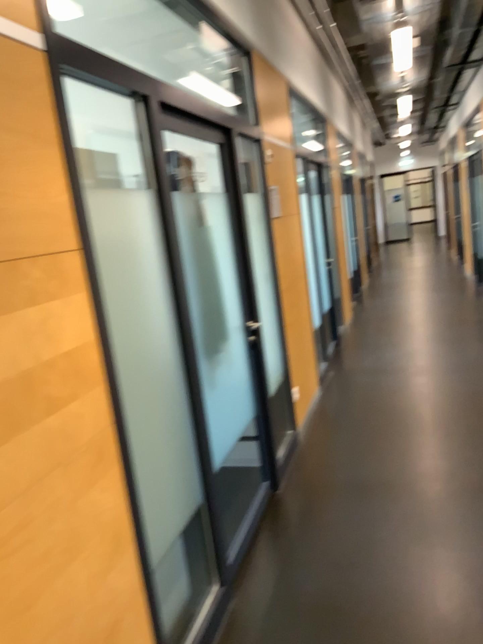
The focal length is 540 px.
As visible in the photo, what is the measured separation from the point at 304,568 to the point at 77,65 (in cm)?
221

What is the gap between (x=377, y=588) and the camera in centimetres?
227

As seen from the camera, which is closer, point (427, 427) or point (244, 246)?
point (244, 246)

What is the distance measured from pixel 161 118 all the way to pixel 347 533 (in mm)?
2111

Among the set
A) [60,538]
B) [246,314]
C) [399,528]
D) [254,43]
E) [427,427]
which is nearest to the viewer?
[60,538]

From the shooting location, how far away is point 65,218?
1.41 meters

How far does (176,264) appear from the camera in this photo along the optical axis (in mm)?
2080

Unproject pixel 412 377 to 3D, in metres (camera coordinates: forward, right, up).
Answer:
(4.86, 1.55, -0.56)

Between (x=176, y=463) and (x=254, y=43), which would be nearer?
(x=176, y=463)

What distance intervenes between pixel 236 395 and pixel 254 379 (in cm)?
13

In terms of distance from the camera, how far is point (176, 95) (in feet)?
6.92

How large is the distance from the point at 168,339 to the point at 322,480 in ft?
5.51

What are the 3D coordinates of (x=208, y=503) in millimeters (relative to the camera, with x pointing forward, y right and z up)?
(2232, -130, -777)

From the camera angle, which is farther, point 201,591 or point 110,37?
point 110,37

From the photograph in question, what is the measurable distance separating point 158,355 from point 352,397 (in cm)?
294

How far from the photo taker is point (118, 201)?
176cm

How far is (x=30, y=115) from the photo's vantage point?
1.29 metres

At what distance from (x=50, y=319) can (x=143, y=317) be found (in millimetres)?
549

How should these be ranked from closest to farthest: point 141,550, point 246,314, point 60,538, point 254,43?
point 60,538 < point 141,550 < point 246,314 < point 254,43

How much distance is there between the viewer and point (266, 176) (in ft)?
12.0

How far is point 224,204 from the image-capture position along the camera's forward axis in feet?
9.23

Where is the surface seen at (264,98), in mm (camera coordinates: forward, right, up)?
(3633, 160, 1456)

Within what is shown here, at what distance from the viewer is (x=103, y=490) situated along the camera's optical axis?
4.86ft
